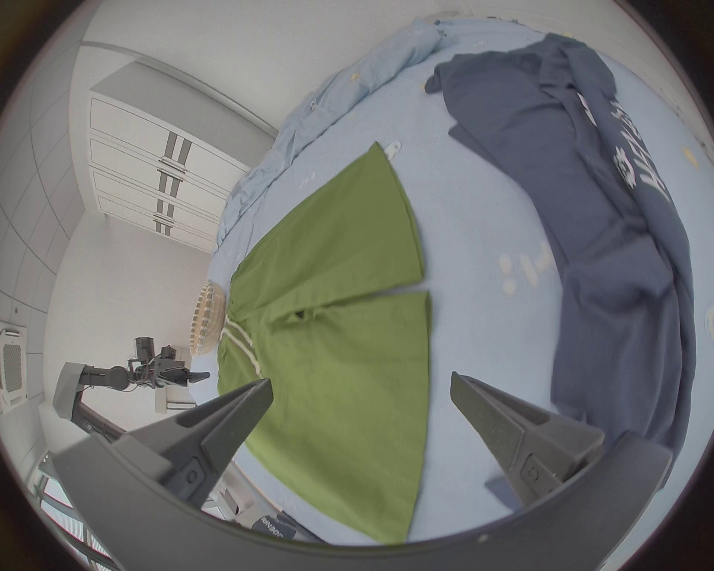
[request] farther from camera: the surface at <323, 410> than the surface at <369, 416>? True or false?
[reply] true
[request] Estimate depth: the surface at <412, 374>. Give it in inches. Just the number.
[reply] 5.8
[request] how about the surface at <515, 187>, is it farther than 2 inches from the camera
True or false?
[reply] true
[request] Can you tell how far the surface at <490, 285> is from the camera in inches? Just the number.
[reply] 5.3
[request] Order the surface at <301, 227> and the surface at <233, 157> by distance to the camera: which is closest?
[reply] surface at <301, 227>
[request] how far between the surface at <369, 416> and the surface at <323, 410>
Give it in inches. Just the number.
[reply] 2.5
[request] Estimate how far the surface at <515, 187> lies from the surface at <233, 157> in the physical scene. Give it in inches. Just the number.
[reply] 60.2
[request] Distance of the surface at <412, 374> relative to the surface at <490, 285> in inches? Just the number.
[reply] 3.8
